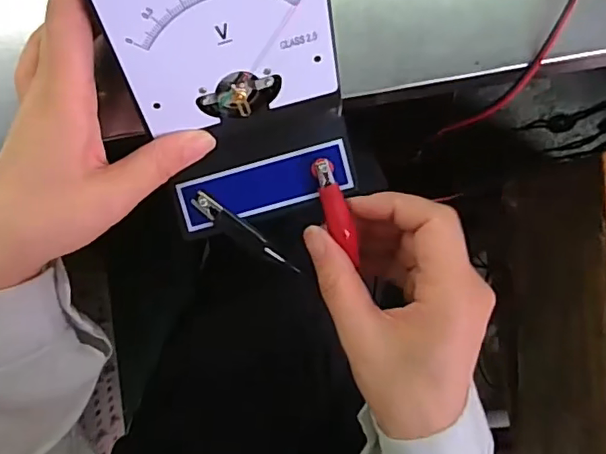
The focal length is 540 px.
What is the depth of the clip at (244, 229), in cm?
27.2
